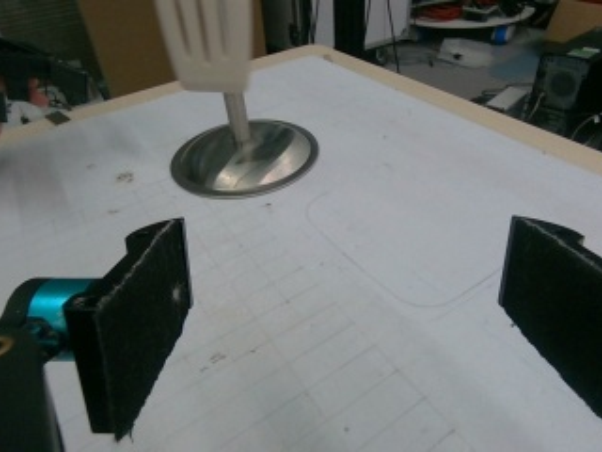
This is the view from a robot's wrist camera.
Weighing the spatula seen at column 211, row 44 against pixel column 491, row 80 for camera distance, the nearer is the spatula seen at column 211, row 44.
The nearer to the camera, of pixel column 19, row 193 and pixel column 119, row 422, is pixel column 119, row 422.
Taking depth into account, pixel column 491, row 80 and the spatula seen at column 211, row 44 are 87.7 inches apart.
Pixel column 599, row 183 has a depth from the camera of 13.2 inches.
